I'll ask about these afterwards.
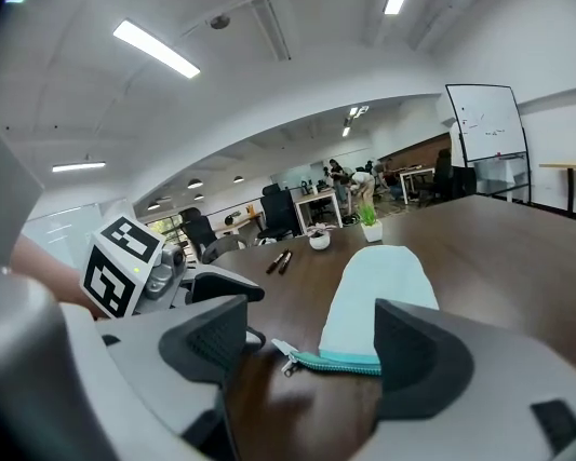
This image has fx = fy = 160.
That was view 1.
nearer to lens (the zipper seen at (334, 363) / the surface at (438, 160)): zipper seen at (334, 363)
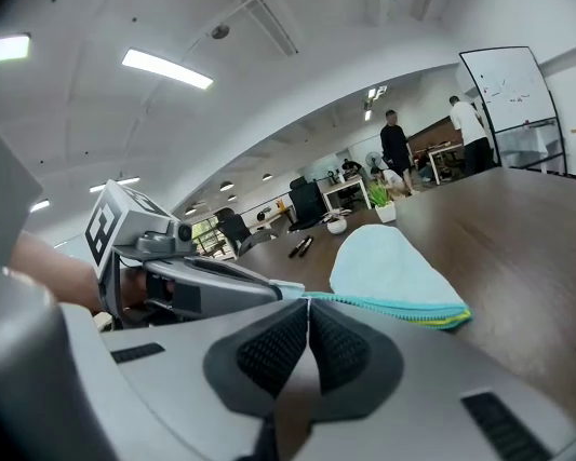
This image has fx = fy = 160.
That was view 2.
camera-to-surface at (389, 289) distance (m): 0.2
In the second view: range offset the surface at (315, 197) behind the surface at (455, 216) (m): 2.4
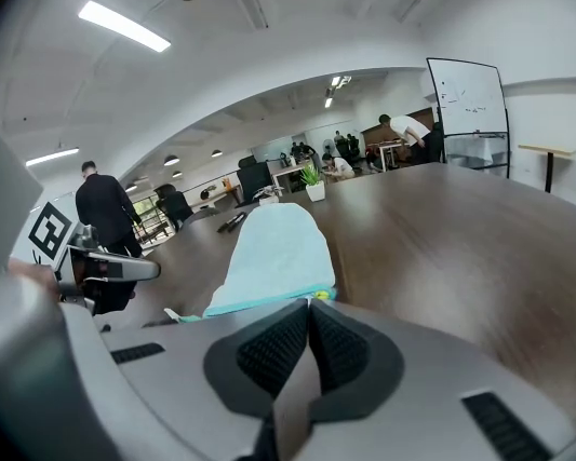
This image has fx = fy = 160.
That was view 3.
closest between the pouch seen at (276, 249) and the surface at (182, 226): pouch seen at (276, 249)
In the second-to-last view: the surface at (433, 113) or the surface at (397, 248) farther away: surface at (433, 113)
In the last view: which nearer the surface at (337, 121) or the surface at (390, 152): surface at (390, 152)
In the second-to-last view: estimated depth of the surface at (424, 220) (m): 0.3
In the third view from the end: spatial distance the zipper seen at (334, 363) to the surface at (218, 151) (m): 3.6
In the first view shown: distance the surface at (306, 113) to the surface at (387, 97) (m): 1.4
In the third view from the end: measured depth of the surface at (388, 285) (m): 0.2
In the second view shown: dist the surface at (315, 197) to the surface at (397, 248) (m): 2.5
